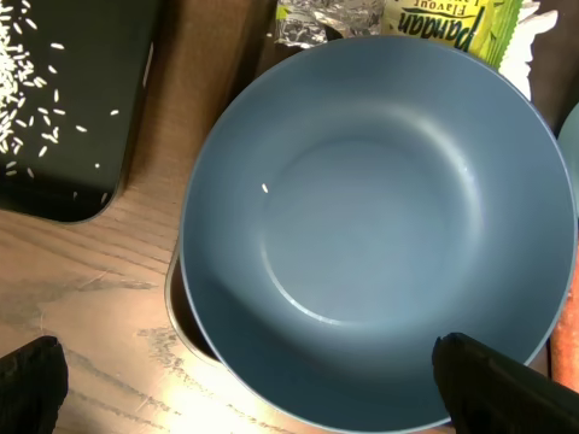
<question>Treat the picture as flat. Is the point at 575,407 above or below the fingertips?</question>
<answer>Below.</answer>
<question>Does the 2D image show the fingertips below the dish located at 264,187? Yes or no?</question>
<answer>Yes.</answer>
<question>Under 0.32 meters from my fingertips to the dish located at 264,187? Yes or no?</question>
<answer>Yes.</answer>
